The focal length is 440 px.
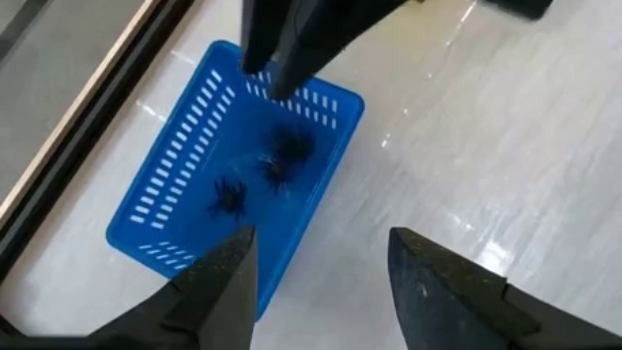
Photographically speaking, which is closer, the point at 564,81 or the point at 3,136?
the point at 564,81

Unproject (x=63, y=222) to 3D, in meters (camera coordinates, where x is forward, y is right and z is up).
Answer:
(0.339, -0.198, -0.038)

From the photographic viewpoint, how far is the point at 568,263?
0.295m

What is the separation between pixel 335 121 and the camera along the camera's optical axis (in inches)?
12.15

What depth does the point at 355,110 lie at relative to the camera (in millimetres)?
271

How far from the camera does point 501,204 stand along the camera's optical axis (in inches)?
12.10

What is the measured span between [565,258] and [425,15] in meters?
0.199

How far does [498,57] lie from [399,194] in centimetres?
12.5

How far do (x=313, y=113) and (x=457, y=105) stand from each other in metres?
0.105

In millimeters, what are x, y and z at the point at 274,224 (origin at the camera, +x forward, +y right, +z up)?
(317, -27, -35)

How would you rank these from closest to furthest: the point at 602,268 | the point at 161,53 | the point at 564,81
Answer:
the point at 602,268 < the point at 564,81 < the point at 161,53

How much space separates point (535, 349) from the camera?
57mm

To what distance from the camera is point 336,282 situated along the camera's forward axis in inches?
12.12

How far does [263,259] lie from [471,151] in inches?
6.51

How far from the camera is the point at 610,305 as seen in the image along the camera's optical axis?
287 millimetres

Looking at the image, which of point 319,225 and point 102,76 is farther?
point 102,76

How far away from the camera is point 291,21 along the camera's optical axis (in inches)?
7.46

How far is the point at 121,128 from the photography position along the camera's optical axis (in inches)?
13.82

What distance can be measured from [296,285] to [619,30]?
0.294m

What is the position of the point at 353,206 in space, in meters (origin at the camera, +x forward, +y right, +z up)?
(0.318, 0.030, -0.022)

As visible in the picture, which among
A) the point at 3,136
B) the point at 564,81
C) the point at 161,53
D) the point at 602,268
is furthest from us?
the point at 3,136

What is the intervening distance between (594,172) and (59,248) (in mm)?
394
